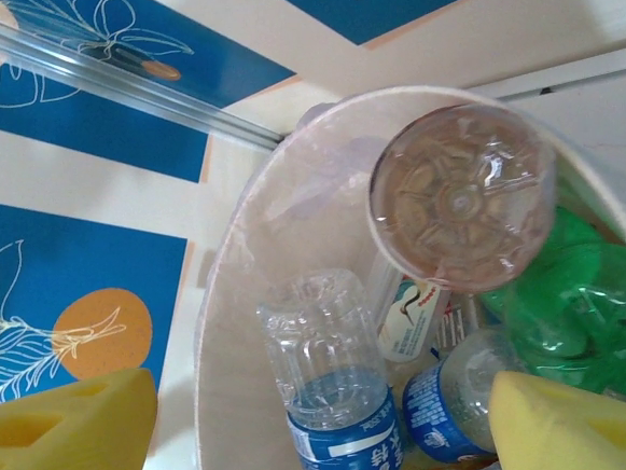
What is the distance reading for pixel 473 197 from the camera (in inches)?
4.86

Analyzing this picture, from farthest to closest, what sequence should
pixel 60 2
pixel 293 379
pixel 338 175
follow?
1. pixel 60 2
2. pixel 338 175
3. pixel 293 379

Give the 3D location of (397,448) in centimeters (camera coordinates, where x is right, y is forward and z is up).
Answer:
(4.7, 23.3, -11.9)

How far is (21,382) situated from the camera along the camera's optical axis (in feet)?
2.137

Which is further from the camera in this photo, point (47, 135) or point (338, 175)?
point (47, 135)

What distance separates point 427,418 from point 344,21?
0.397m

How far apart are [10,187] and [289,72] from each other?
452mm

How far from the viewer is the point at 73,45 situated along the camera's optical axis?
0.629m

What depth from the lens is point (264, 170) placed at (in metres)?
0.258

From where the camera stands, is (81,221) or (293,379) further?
(81,221)

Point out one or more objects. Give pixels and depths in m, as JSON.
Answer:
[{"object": "brownish bottle", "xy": [461, 195], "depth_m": 0.124}]

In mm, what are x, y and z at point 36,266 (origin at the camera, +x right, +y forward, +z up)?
(-433, 659, -50)

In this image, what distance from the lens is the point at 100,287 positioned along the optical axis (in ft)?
2.347

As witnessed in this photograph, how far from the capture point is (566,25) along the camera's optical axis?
39.1 centimetres

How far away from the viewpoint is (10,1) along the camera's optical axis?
536 millimetres

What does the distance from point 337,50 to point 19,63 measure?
0.481 m

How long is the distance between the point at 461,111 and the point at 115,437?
0.116 meters

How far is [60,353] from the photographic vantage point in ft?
2.240
